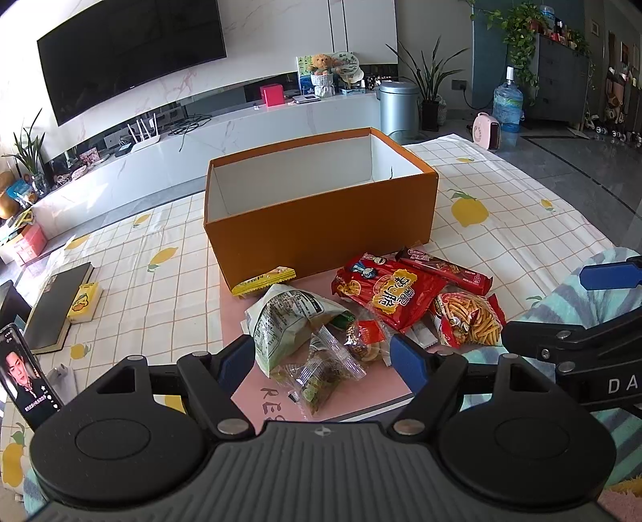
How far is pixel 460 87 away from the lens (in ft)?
6.689

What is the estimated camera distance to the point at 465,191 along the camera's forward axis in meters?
0.520

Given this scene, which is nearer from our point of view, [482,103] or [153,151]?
[153,151]

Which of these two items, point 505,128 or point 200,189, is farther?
point 505,128

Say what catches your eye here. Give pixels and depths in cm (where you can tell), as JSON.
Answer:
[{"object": "dark red bar", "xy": [445, 269], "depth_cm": 32.7}, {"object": "yellow box", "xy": [82, 301], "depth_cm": 37.3}, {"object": "red bag", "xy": [389, 292], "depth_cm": 30.7}, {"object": "dark book", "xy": [55, 304]}, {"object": "yellow bar", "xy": [264, 281]}, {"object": "phone", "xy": [24, 373]}]

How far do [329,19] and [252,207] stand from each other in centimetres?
179.2

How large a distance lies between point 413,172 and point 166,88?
1836 mm

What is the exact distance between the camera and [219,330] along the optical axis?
0.342m

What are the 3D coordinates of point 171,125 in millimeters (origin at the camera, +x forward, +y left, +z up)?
(1618, 1004, 956)

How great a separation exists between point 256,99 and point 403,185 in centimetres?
185.3

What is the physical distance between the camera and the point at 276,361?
0.250 m

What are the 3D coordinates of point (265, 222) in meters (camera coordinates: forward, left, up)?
(0.327, 0.065, 0.055)

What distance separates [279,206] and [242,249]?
6.9 cm

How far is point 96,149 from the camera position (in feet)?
4.856

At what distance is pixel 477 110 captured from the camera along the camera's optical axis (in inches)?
87.16

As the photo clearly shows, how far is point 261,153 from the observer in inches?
18.64

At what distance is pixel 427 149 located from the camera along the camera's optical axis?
0.686m

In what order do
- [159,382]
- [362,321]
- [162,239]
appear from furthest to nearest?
[162,239] → [362,321] → [159,382]
